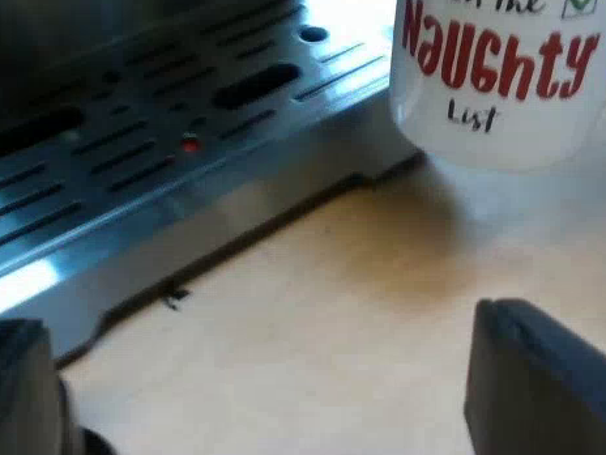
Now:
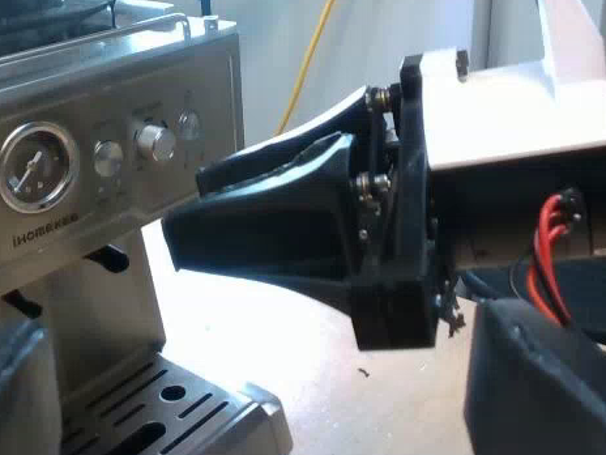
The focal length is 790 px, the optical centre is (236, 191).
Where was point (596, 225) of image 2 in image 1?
out of view
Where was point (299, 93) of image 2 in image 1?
out of view
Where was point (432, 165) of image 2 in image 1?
out of view
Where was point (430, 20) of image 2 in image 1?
out of view
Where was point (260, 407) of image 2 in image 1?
hidden
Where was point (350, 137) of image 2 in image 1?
out of view
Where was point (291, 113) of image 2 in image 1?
out of view
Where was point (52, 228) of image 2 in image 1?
out of view
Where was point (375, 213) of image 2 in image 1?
out of view
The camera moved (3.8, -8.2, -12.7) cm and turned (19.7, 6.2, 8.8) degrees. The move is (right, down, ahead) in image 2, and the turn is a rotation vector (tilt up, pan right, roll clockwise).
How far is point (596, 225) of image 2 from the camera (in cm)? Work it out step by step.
Same point in image 1: out of view, so can't triangulate
Estimated depth ≈ 22.8 cm
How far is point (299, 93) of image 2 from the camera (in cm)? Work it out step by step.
Same point in image 1: out of view, so can't triangulate
Estimated depth ≈ 162.5 cm
